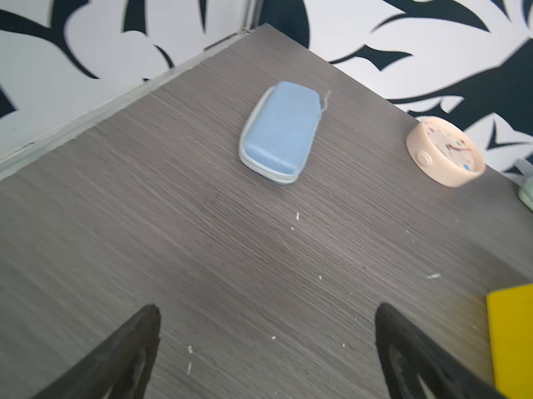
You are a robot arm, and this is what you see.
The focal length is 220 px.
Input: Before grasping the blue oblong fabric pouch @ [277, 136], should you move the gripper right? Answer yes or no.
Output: yes
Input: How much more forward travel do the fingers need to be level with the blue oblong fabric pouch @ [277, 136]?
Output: 20.5 cm
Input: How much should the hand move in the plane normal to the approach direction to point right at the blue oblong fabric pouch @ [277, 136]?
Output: 2.4 cm right, then 2.6 cm up
